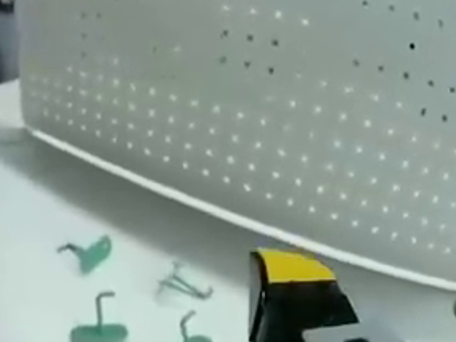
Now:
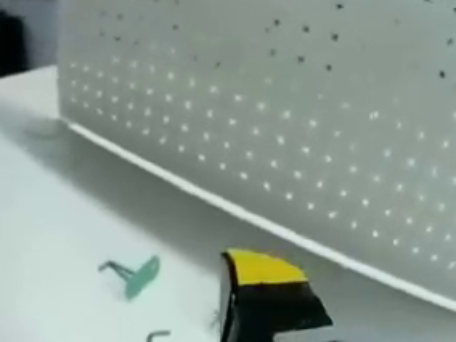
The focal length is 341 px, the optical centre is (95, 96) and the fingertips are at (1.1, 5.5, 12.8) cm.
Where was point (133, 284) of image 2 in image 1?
[86, 260]
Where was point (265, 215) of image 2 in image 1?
[223, 206]
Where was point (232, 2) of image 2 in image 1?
[183, 18]
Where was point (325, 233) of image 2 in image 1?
[282, 218]
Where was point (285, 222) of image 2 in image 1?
[242, 211]
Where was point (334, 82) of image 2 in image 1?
[283, 83]
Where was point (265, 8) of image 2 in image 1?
[219, 20]
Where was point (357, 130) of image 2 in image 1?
[306, 125]
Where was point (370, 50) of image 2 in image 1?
[319, 53]
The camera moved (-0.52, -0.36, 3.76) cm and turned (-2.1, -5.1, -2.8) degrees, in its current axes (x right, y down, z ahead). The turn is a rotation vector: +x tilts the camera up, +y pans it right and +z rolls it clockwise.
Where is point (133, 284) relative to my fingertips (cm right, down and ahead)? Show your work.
In image 1: (86, 260)
Lens distortion: too large to triangulate
Depth by eye ≈ 24.0 cm
Right of the camera ≈ 3.0 cm
Down from the camera ≈ 14.9 cm
Offset = (right, down, depth) - fingertips = (3.0, 14.9, 24.0) - (1.1, 5.5, 12.8) = (1.9, 9.4, 11.2) cm
Between the fingers? no
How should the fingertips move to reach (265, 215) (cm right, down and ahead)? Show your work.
In image 1: (223, 206)
Lens distortion: too large to triangulate
Depth by eye ≈ 30.3 cm
Right of the camera ≈ 17.4 cm
Down from the camera ≈ 12.3 cm
Offset = (right, down, depth) - fingertips = (17.4, 12.3, 30.3) - (1.1, 5.5, 12.8) = (16.3, 6.8, 17.5) cm
Between the fingers? no
